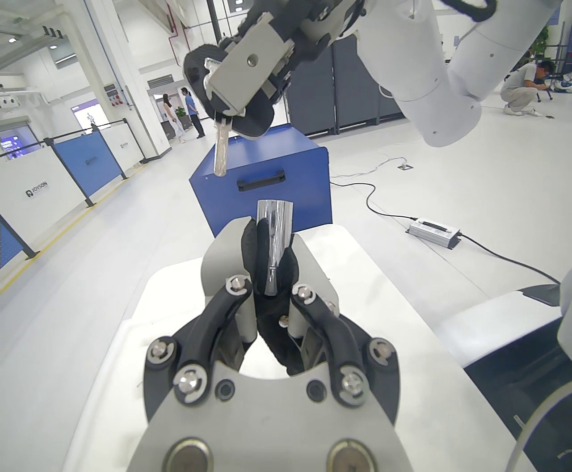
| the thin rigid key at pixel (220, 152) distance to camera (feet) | 0.4 |
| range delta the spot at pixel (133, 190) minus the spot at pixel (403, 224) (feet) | 7.5 |
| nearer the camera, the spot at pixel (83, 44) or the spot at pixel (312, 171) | spot at pixel (312, 171) |
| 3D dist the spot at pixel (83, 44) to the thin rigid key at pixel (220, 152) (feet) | 20.5 |
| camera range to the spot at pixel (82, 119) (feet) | 15.8 |
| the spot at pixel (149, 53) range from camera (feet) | 17.1 |
